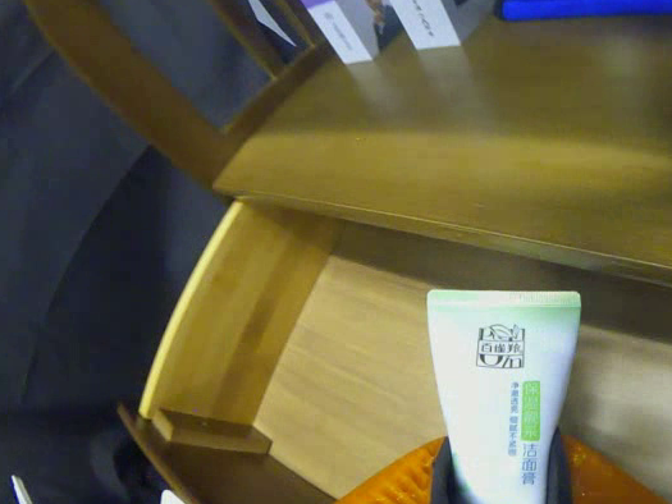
> What is the distance between the camera and the spot at (242,192)?
a. 32mm b. 65mm c. 266mm d. 132mm
c
> distance camera the spot at (544,105)
a. 160mm b. 770mm c. 351mm d. 1692mm
a
> how far past the spot at (286,495) is the spot at (227,247), depth-wise
a. 38mm b. 61mm c. 100mm
b
> How far from the spot at (227,247) is the spot at (242,192)?
a. 141mm b. 63mm c. 94mm d. 42mm
d
> What distance is the spot at (192,201) from the camera at?
a. 725mm b. 339mm c. 159mm d. 1547mm
a
> Quick one: depth of the spot at (275,458)?
a. 277mm b. 192mm c. 92mm d. 133mm
a
> Is the camera more than 400mm away from the spot at (650,35)?
a. No b. Yes
a
